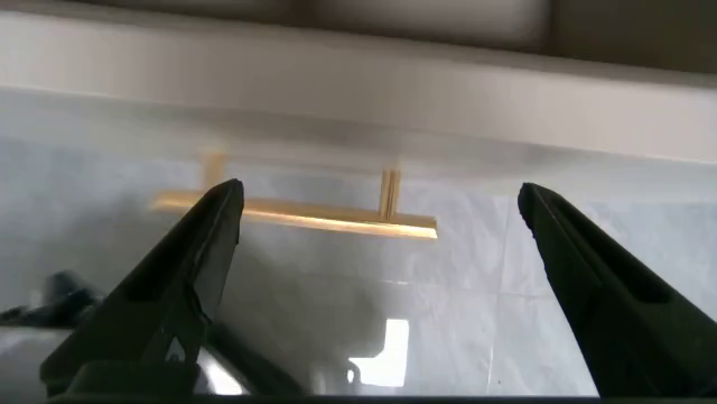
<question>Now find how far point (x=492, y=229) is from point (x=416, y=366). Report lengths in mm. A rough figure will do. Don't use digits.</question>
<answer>Two hundred fifty-six millimetres.</answer>
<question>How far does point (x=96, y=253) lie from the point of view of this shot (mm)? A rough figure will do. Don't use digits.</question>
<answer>Five hundred ninety-five millimetres.</answer>
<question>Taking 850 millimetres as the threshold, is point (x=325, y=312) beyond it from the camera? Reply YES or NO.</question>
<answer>NO.</answer>
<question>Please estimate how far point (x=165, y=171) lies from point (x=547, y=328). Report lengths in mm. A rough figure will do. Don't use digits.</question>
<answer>Six hundred seventy-three millimetres.</answer>
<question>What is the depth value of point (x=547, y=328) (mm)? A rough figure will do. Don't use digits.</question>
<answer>Five hundred ninety-seven millimetres.</answer>
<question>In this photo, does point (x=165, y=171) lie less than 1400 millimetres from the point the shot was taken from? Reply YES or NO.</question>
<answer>YES.</answer>
